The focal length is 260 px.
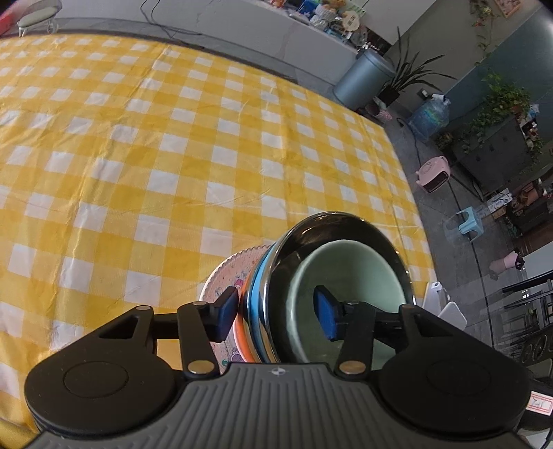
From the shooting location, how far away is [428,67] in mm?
1488

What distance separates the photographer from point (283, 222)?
0.299 m

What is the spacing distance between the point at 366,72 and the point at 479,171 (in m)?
2.090

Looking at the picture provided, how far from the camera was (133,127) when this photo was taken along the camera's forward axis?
0.256m

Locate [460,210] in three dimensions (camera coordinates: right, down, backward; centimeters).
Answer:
(157.8, -17.6, -181.9)

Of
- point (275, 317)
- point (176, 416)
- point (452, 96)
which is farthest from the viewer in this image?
point (452, 96)

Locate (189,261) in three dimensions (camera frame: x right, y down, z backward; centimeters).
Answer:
(-8.1, 2.9, -22.8)

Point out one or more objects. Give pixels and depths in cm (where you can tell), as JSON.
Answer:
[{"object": "stainless steel bowl", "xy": [346, 228], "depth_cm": 16.4}, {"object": "orange dish", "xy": [243, 341]}, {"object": "blue dish", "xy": [255, 293]}, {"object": "yellow-and-white checked tablecloth", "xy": [173, 155], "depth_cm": 26.7}, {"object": "patterned plate", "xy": [224, 272], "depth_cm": 22.0}]

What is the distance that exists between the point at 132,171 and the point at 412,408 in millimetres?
285

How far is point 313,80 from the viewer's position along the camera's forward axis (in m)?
1.478

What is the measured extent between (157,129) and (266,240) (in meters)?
0.190

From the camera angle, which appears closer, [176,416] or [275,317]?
[176,416]

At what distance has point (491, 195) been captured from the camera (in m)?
2.687

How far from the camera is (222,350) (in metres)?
0.191

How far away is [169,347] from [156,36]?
154.1 centimetres

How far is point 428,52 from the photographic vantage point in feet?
4.718

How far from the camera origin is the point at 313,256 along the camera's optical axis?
0.469 ft

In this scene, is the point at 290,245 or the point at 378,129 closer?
the point at 290,245
